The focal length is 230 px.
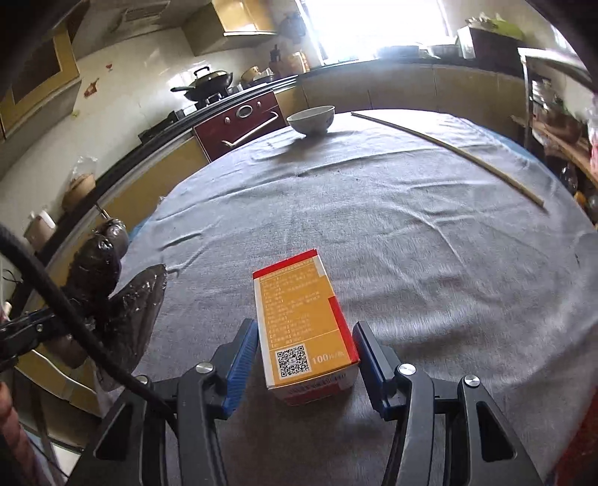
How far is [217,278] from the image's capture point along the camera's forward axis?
9.38 inches

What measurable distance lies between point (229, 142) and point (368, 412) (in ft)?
3.045

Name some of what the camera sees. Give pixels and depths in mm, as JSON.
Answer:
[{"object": "orange box", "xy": [302, 321], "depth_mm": 117}, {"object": "long stick", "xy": [447, 146], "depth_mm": 290}]

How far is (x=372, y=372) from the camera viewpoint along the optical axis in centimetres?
8.2

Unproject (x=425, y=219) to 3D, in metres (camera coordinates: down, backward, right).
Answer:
(-0.044, -0.203, 0.121)

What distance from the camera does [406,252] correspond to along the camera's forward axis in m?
0.185

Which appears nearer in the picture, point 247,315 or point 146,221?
point 247,315

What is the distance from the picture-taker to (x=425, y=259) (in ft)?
0.571

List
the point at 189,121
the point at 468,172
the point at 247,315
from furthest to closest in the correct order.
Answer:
the point at 189,121, the point at 468,172, the point at 247,315

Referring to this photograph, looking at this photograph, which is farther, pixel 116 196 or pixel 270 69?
pixel 270 69

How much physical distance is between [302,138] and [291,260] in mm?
454

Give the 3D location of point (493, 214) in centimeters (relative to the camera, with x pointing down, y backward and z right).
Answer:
(-5.3, -17.7, 20.3)

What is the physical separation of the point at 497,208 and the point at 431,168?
113 millimetres

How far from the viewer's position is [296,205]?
0.943 feet

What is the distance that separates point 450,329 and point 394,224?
0.388ft

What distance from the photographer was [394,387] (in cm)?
7.2

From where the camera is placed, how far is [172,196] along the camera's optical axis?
20.47 inches

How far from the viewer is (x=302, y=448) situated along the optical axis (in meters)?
0.108
